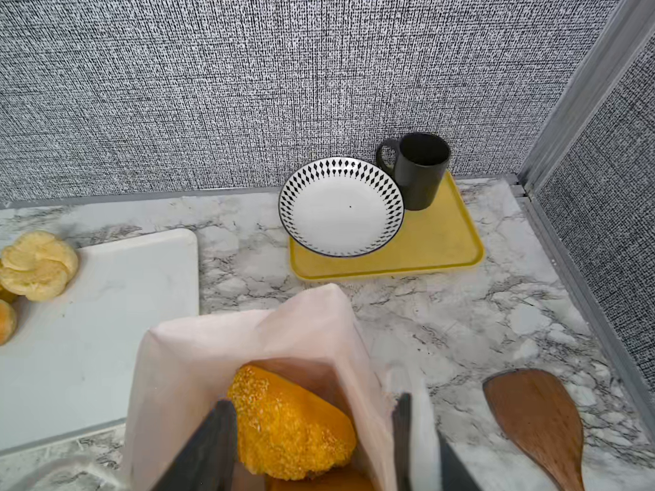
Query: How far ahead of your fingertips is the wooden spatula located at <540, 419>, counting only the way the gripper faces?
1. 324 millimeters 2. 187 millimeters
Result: 2.
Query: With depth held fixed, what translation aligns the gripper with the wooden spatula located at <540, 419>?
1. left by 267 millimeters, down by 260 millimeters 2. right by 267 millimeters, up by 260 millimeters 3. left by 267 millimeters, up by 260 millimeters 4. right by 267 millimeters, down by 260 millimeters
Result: 4.
